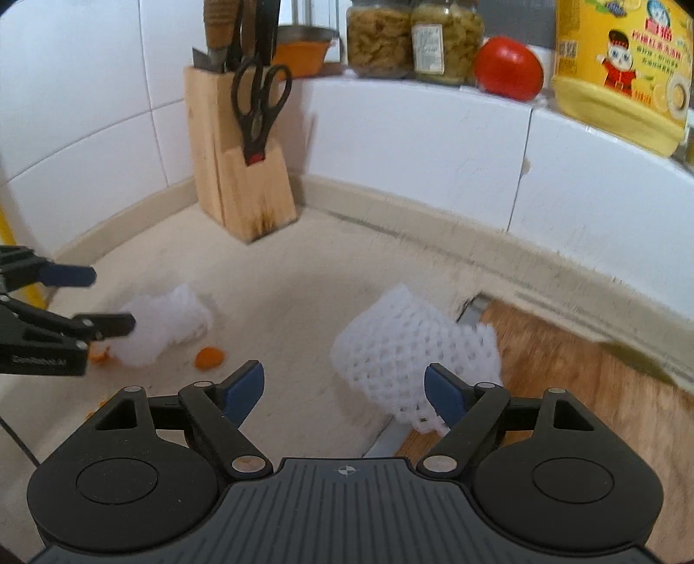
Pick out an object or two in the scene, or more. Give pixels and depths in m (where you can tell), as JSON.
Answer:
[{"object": "yellow oil bottle", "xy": [620, 65]}, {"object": "tomato", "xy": [509, 67], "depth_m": 0.209}, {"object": "wooden cutting board", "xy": [585, 390], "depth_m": 0.170}]

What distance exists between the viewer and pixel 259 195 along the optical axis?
13.49 inches

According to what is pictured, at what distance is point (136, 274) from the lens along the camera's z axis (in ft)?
1.064

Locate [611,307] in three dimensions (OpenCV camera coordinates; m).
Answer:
(0.252, 0.010, 0.232)

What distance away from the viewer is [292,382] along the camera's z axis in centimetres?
21.9

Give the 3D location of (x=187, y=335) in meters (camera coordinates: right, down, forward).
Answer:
(-0.136, 0.033, 0.251)

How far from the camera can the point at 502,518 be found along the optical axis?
0.040m

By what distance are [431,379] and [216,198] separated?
35.1 centimetres

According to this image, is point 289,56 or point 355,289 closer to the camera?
point 355,289

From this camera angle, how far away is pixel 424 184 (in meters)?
0.318

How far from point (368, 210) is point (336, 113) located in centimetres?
12.3

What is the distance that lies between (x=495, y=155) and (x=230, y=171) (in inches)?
10.48

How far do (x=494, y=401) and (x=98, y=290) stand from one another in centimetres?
40.9

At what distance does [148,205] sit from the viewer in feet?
1.320

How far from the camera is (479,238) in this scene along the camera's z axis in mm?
297

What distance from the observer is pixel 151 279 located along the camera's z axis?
31.7 cm

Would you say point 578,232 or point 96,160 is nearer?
point 578,232
